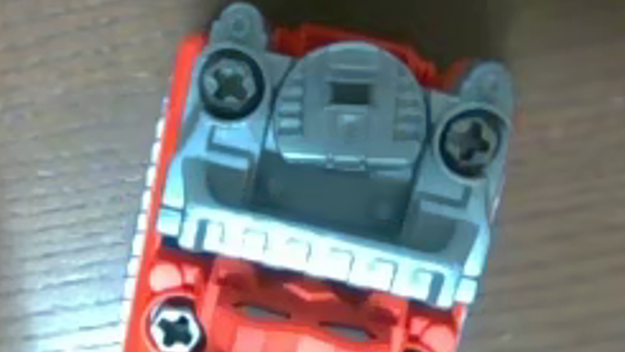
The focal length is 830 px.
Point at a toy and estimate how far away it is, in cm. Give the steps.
Position in the image: (325, 177)
Edge pixels: (134, 268), (454, 344)
Size in the image = √((454 - 134)² + (344 - 268)²) = 329 px
Physical size ≈ 5.6 cm
Distance = focal length × physical size / size in the image = 830 × 5.6 / 329 = 14.1 cm
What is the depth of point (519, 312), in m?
0.20
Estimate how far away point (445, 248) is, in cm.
13.3
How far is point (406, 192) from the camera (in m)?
0.14
